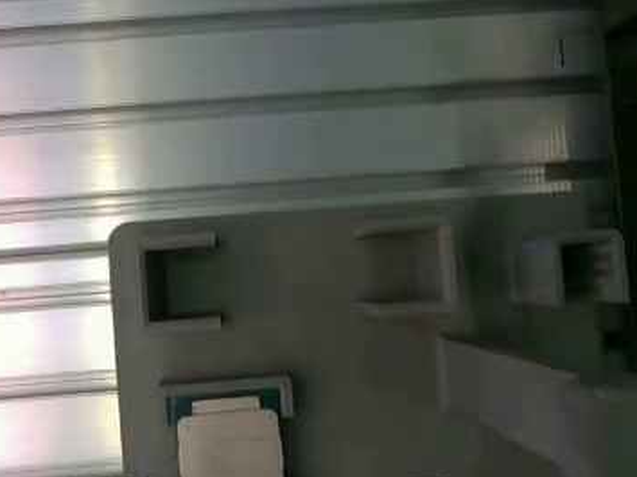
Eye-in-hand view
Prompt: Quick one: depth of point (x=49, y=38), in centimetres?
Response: About 31.1 centimetres

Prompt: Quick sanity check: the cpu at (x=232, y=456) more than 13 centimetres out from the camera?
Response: Yes

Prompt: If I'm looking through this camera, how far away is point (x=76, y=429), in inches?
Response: About 12.0 inches

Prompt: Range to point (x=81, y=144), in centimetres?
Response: About 31.0 centimetres

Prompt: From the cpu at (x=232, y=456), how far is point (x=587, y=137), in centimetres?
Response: About 21.6 centimetres

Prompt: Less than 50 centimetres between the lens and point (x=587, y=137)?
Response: Yes

